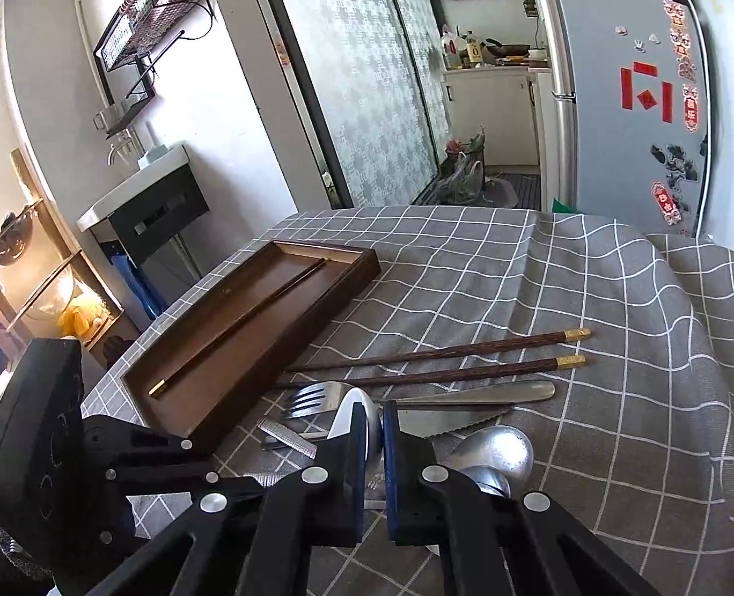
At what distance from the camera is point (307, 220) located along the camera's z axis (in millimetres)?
525

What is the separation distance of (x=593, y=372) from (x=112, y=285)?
4.697ft

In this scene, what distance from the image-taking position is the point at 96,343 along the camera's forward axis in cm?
91.7

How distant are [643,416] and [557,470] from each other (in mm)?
73

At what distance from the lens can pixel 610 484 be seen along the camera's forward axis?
0.125 meters

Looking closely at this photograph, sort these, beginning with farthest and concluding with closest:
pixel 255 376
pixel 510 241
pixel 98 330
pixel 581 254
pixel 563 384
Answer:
pixel 98 330
pixel 510 241
pixel 581 254
pixel 255 376
pixel 563 384

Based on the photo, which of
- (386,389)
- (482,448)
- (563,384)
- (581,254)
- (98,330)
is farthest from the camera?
(98,330)

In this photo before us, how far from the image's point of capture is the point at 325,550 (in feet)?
0.478

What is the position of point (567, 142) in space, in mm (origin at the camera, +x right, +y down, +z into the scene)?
(459, -372, 598)

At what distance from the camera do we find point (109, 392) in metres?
0.324

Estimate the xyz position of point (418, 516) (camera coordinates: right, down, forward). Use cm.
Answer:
(1.2, 5.0, 6.3)

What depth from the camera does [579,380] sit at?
18.4 cm

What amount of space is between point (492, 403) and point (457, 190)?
5.423ft

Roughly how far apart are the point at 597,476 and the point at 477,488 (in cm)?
13.1

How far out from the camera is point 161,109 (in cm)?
77.4

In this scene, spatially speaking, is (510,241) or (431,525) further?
(510,241)

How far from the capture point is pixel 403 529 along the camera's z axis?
0.060m

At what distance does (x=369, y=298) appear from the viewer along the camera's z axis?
12.49 inches

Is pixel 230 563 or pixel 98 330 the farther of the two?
pixel 98 330

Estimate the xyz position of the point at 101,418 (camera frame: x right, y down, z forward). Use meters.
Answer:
(-0.166, 0.070, 0.144)

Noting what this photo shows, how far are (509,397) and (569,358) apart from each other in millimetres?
54

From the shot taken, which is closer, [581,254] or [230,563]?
[230,563]

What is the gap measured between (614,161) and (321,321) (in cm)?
75.1
